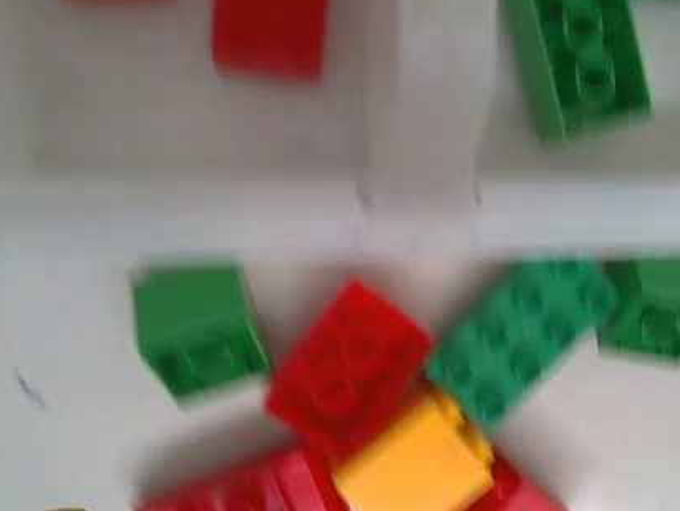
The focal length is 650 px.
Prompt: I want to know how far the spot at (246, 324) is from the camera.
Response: Close to 19.4 cm.

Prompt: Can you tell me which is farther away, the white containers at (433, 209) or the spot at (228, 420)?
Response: The spot at (228, 420) lies farther out.

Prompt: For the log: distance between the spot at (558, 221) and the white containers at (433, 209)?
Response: That's roughly 4.0 cm.

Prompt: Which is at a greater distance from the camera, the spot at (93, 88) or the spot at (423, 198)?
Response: The farther one is the spot at (93, 88).

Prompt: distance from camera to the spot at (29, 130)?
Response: It's roughly 21.2 cm from the lens.

